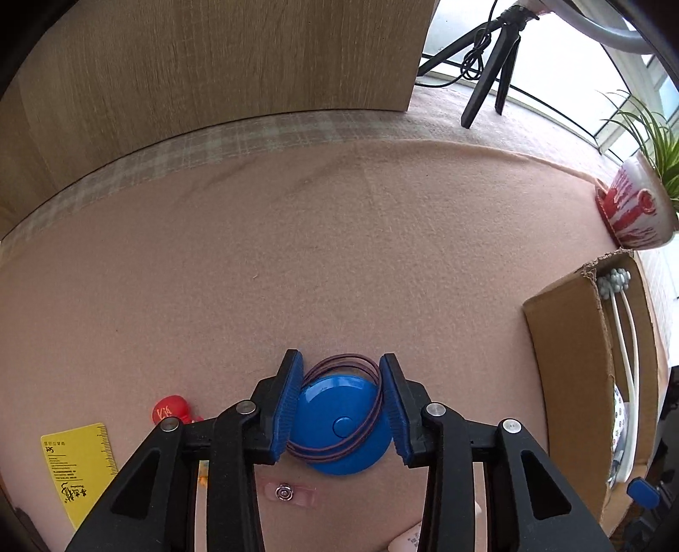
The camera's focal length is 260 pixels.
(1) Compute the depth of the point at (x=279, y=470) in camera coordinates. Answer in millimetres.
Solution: 102 millimetres
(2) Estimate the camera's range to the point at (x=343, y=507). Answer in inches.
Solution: 3.9 inches
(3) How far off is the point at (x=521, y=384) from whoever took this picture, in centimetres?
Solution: 13.6 centimetres
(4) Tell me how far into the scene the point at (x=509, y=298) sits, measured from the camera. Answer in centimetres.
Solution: 15.5 centimetres
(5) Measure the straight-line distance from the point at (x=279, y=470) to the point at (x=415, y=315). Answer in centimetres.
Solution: 10.8 centimetres
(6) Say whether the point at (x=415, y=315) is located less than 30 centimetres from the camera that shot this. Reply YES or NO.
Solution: YES
